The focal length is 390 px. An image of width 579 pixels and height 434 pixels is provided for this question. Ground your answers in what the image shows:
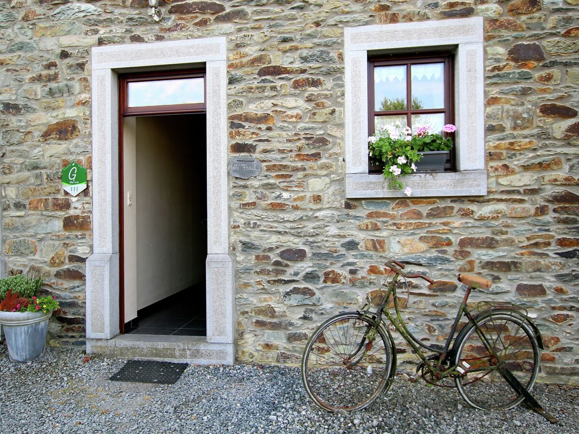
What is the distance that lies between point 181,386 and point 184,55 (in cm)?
315

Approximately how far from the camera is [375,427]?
2723 millimetres

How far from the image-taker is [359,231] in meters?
3.65

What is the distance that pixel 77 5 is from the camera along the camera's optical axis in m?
4.06

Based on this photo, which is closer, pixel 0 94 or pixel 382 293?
pixel 382 293

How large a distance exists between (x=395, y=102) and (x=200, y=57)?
6.52 ft

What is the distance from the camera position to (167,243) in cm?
608

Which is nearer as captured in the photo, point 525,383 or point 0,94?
point 525,383

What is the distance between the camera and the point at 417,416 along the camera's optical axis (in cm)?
287

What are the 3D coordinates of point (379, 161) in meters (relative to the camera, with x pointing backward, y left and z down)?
(-3.70, -0.86, -0.53)

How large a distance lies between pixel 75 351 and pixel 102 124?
2.42 metres

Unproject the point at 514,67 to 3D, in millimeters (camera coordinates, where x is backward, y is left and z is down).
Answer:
(-3496, -2037, -1359)

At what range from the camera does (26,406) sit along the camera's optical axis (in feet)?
10.1

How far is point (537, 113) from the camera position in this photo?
137 inches

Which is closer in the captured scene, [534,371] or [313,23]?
[534,371]

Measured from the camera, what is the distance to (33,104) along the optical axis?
13.7ft

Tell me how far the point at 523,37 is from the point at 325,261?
271 centimetres

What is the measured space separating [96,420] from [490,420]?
2.92m

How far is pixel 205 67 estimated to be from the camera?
393cm

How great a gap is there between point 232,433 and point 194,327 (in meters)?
2.10

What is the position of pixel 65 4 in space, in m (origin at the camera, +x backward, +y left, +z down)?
(-4.08, 2.37, -2.25)
